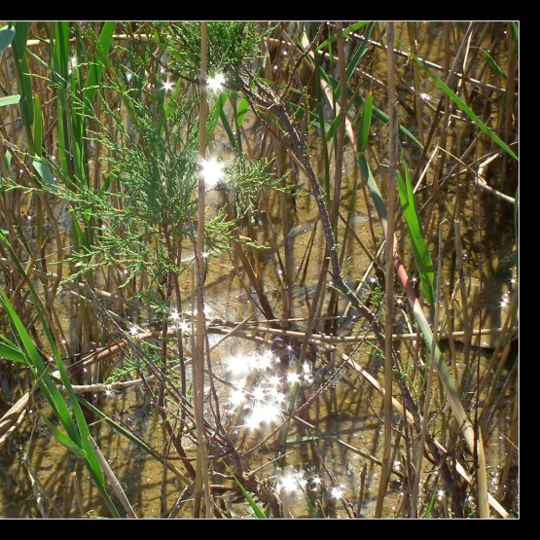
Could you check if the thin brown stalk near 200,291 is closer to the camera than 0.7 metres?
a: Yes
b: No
b
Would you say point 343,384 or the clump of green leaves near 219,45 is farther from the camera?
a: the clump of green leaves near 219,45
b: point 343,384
b
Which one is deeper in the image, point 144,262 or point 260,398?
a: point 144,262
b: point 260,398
b
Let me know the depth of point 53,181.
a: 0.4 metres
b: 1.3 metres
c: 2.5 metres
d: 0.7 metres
b
